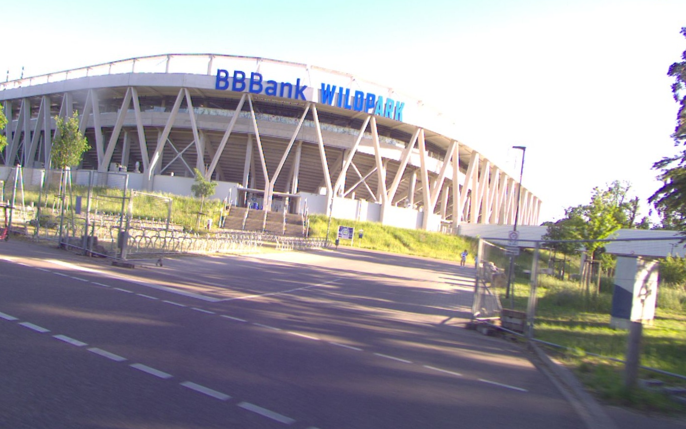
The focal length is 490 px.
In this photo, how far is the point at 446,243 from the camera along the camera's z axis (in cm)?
7349

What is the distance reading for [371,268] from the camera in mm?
29228

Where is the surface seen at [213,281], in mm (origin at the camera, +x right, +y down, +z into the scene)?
(-3731, 1840, 13709)

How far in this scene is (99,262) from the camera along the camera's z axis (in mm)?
14425

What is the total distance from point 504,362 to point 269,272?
1248 cm

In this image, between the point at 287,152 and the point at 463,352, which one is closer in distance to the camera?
the point at 463,352

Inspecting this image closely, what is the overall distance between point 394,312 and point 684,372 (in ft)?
20.6

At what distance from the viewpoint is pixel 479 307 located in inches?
494

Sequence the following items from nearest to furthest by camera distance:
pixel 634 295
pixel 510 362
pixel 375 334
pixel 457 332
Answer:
pixel 510 362 → pixel 375 334 → pixel 457 332 → pixel 634 295

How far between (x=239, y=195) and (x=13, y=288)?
232 feet

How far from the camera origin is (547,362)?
8231 mm

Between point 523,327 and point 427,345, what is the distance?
381 centimetres

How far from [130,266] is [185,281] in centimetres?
228

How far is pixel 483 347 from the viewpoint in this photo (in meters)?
8.99

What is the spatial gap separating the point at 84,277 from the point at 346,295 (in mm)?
7475

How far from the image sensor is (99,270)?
1200 cm

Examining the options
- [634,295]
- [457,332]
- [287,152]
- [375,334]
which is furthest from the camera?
[287,152]

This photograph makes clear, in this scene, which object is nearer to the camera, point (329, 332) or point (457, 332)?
point (329, 332)

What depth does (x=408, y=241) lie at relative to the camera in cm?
6911

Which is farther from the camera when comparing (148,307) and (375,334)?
(375,334)

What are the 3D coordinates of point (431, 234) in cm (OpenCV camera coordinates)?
(1347, 293, 7664)

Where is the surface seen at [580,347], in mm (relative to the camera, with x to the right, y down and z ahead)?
(4222, 2290, 9025)

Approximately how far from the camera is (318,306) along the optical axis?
37.6 feet
